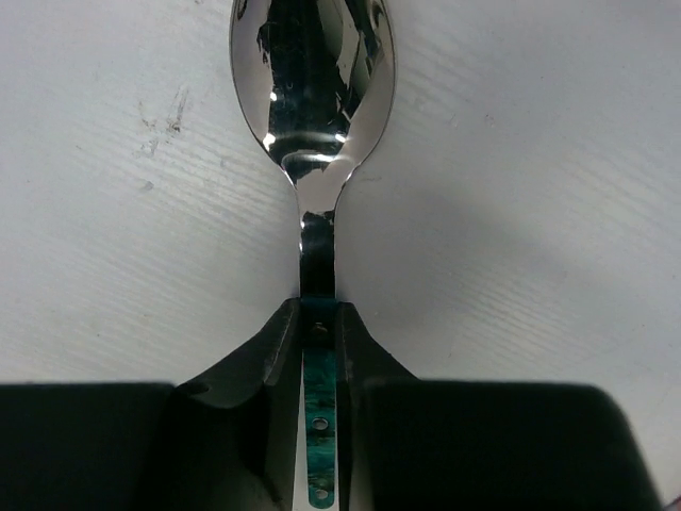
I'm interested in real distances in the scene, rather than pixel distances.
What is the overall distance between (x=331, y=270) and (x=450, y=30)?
0.074 metres

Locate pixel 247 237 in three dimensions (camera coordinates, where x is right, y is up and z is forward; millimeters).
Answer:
(-28, 8, 133)

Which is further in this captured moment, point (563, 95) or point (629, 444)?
point (563, 95)

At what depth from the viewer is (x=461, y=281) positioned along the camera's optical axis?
0.140 metres

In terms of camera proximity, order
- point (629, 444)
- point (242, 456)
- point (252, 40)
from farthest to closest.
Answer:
point (252, 40) > point (242, 456) > point (629, 444)

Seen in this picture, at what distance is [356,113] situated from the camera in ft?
0.358

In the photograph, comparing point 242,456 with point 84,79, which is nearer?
point 242,456

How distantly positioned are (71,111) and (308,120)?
68 mm

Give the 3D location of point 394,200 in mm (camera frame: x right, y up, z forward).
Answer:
(18, 19, 127)

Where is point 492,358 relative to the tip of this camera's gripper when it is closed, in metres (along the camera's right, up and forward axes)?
(0.064, -0.019, 0.005)

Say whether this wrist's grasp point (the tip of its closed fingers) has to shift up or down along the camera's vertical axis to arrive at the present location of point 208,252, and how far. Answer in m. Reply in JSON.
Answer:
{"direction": "up", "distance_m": 0.020}

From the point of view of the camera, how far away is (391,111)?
4.54 inches

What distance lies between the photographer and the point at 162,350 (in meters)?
0.155

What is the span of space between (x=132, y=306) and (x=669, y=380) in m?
0.202

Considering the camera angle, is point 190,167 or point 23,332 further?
point 23,332

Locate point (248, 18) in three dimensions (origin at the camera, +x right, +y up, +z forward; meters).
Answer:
(-0.021, 0.059, 0.100)

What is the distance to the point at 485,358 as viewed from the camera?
15.4 centimetres

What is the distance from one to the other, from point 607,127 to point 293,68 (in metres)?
0.089

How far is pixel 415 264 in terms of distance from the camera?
0.449 ft

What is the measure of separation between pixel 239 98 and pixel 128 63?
0.033 meters

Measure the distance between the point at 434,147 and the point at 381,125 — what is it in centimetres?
1.9

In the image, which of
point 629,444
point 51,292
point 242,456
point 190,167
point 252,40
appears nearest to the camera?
point 629,444

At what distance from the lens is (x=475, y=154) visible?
0.120 meters

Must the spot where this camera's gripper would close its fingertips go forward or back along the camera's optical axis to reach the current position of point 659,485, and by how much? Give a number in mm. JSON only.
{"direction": "forward", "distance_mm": 35}

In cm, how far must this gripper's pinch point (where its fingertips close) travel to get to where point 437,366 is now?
5.0

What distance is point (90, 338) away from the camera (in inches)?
6.02

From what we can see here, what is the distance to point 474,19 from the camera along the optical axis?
10.5cm
